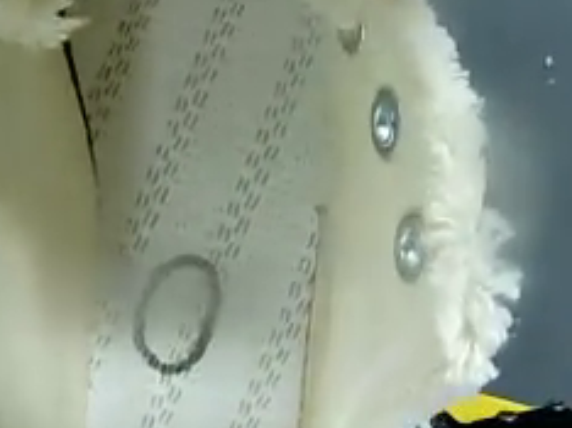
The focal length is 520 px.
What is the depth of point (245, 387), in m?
0.140
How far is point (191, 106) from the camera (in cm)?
14.1
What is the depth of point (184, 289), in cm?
14.0
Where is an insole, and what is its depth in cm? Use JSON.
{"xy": [199, 45], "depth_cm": 14.2}
